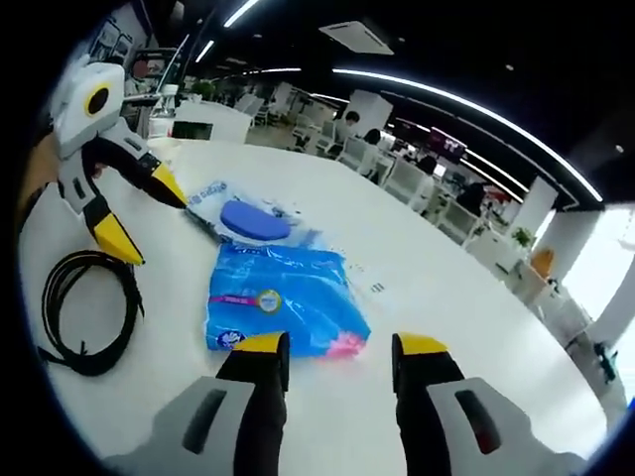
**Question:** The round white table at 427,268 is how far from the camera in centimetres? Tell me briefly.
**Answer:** Depth: 43.1 cm.

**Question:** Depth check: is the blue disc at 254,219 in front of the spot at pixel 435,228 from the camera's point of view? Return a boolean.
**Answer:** true

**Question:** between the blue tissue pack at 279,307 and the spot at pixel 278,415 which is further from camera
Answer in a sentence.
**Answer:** The blue tissue pack at 279,307 lies farther out.

